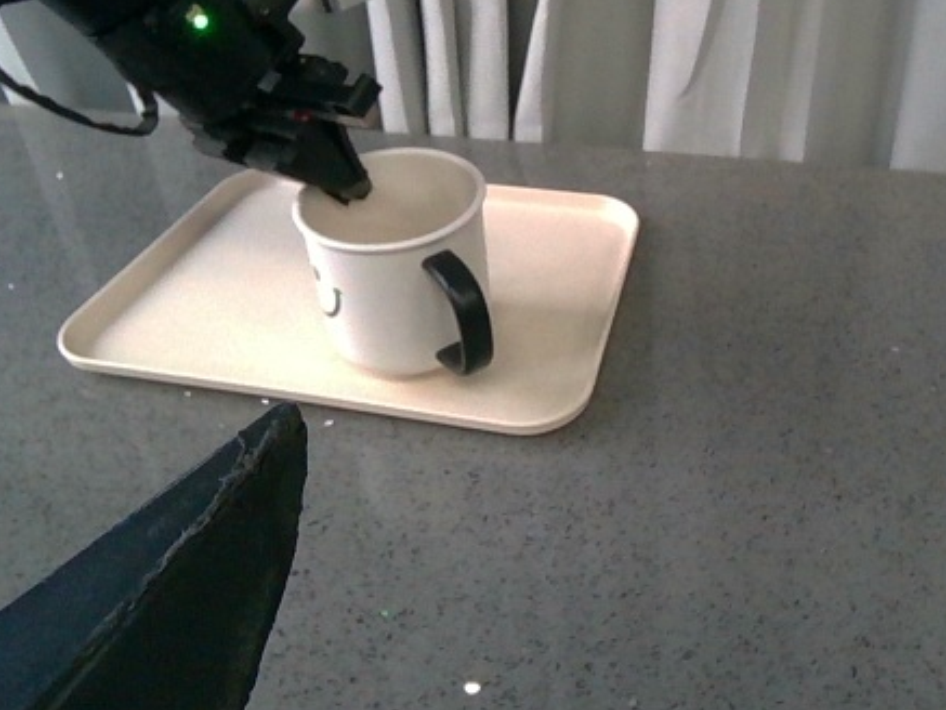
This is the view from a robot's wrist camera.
(1) sideways move needed to align with the mug? In cm, please.
Solution: left: 9.7 centimetres
(2) How far away along the pointing direction is the mug from the gripper fingertips? In cm, please.
Solution: approximately 25.9 centimetres
